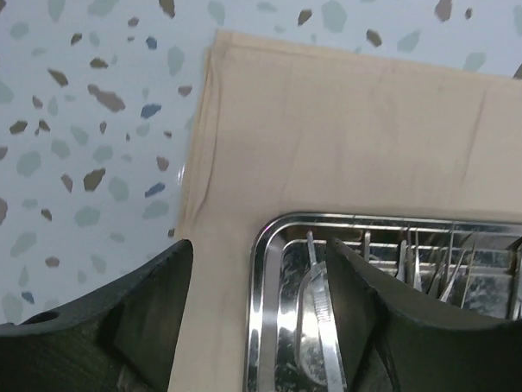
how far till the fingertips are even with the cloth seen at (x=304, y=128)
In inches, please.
4.4 inches
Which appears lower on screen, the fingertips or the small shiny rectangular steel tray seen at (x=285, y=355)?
the small shiny rectangular steel tray seen at (x=285, y=355)
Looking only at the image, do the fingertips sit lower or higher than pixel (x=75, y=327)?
higher
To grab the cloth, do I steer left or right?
right
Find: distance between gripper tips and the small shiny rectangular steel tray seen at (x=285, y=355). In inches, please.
5.4 inches
